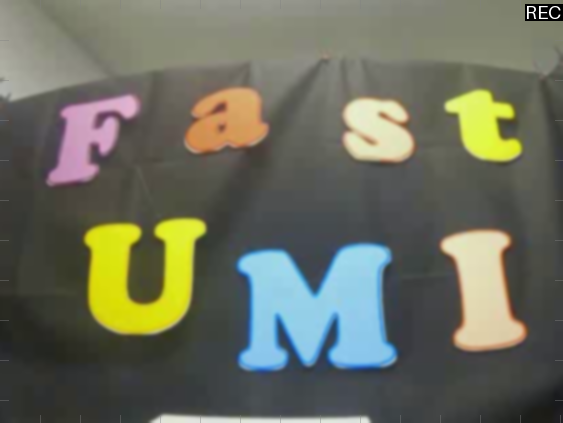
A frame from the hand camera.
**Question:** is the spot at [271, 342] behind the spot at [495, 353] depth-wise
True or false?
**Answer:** True

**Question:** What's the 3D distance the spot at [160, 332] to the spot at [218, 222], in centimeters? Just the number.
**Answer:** 32.5

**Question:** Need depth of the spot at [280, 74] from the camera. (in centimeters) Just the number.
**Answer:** 124.8

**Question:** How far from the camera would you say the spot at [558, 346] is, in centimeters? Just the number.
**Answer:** 74.2

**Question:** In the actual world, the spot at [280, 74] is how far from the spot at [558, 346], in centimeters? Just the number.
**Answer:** 107.4

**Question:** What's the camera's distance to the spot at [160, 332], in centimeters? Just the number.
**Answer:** 94.9

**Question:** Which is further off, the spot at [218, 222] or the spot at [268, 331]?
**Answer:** spot at [218, 222]

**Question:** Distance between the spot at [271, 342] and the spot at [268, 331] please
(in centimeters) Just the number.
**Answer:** 2.8

